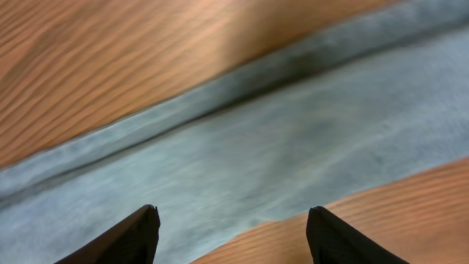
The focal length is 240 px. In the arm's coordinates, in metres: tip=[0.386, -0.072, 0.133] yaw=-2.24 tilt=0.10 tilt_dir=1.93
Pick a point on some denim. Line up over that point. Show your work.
Denim: pixel (359, 125)
Spot straight below the gripper: (241, 93)
Error right in the image ≈ 0.112 m
Error up in the image ≈ -0.029 m
Image right, in the arm's axes = (cos(yaw), sin(yaw)) = (cos(-2.24), sin(-2.24)) = (-0.620, -0.784)
Image up, in the arm's axes = (-sin(yaw), cos(yaw)) = (0.784, -0.620)
Move = error right * image right + error up * image up = 0.112 * (-0.620, -0.784) + (-0.029) * (0.784, -0.620) = (-0.092, -0.070) m
New position = tip + move = (0.386, -0.072) + (-0.092, -0.070) = (0.294, -0.142) m
Length of the move = sqrt((-0.092)^2 + (-0.070)^2) = 0.116 m
Lined up before the move (within 0.02 m)? 0.116 >= 0.02, so no
